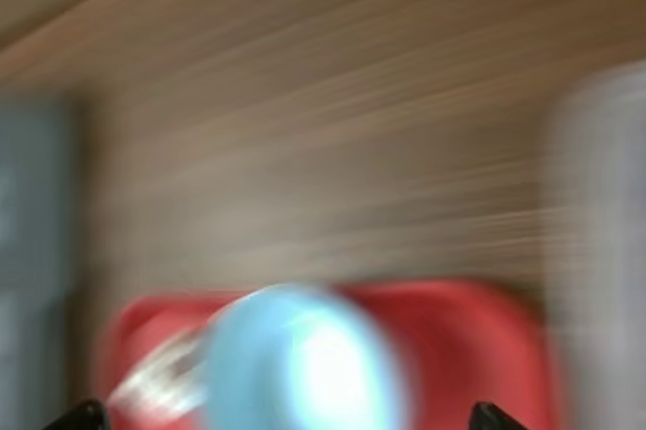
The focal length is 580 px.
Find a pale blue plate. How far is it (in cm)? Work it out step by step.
Position in the image: (306, 413)
Endpoints: (202, 408), (409, 408)
Size in pixels = 409 - 202 = 207 px
Real size ≈ 11.3 cm
Depth = focal length · real size / size in pixels = 580 · 11.3 / 207 = 31.7 cm
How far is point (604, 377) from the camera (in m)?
0.251
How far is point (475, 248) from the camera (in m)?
0.287
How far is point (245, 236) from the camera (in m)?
0.370
